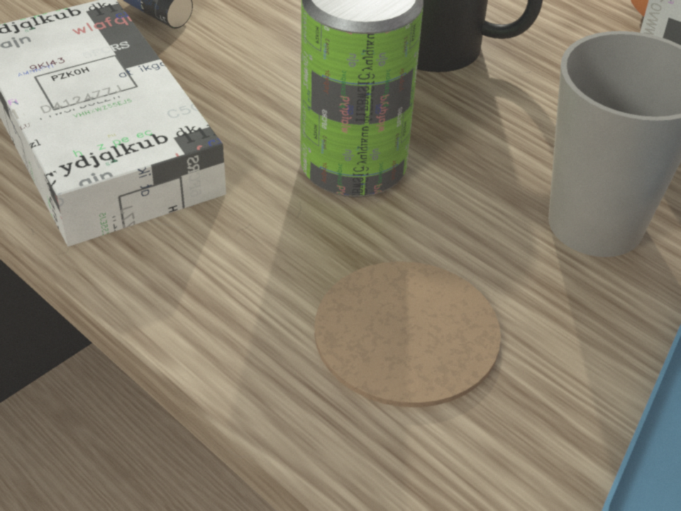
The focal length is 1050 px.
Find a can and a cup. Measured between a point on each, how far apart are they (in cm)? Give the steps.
Can: at (357, 92), depth ≈ 57.0 cm
Cup: at (612, 145), depth ≈ 53.4 cm
Difference across the image ≈ 13.3 cm
Depth difference = 57.0 - 53.4 = 3.6 cm
Total distance = √(difference across the image² + depth difference²) = √(13.3² + 3.6²) = 13.8 cm
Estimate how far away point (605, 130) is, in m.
0.528
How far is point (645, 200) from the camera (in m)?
0.565
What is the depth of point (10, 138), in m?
0.658
